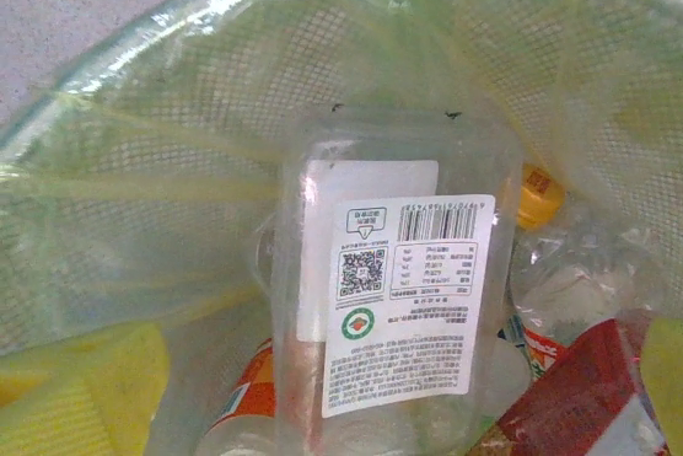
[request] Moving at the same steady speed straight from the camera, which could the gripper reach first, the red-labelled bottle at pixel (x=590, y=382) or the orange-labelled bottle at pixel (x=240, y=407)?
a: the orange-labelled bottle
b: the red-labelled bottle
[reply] b
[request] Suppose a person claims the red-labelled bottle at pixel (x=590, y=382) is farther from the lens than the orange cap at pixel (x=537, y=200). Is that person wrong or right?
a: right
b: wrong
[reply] b
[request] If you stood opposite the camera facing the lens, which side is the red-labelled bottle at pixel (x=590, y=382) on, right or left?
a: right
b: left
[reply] b
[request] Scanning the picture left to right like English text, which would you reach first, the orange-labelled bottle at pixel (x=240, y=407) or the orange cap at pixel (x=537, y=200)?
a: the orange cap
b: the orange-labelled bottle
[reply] b
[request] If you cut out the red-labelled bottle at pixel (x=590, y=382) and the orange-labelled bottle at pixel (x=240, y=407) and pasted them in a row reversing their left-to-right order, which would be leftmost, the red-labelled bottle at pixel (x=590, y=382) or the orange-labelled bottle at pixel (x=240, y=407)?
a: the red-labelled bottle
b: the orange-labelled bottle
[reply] a
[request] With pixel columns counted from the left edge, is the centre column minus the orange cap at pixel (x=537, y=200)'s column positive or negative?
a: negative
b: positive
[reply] a
